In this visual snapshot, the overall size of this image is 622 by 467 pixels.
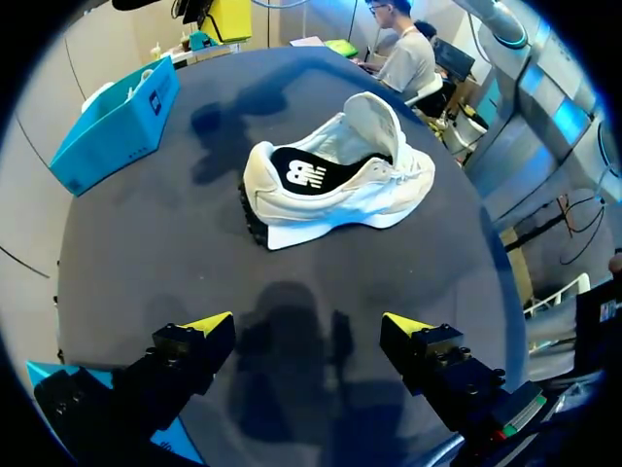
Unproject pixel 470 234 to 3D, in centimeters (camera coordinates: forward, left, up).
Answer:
(29.1, -29.5, 0.6)

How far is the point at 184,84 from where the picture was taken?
44.7 centimetres

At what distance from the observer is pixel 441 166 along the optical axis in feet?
1.16

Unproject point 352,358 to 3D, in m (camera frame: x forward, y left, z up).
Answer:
(0.207, -0.050, -0.140)

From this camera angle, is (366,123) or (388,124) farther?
(366,123)

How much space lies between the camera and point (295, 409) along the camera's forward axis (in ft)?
0.58

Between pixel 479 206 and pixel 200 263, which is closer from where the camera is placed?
pixel 200 263

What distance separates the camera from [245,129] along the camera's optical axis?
34.1cm

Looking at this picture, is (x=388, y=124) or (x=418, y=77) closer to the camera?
(x=388, y=124)

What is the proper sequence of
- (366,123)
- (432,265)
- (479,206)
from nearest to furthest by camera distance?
1. (366,123)
2. (432,265)
3. (479,206)

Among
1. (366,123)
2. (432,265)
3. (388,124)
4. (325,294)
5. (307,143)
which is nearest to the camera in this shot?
(388,124)

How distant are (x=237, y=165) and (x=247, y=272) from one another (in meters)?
0.18

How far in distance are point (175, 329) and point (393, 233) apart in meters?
0.28

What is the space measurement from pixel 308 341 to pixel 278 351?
0.04 meters

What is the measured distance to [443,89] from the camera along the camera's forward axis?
1.45m

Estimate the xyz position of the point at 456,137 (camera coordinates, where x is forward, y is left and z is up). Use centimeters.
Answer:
(141.3, -140.2, 95.9)

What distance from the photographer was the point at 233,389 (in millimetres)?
179

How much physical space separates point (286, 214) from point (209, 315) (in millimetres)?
151

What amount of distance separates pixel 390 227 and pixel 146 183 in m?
0.42

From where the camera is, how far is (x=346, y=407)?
0.593 feet

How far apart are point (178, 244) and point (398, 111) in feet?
1.86

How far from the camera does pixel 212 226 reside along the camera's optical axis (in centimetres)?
25.8

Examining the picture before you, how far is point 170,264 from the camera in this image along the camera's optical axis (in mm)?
231
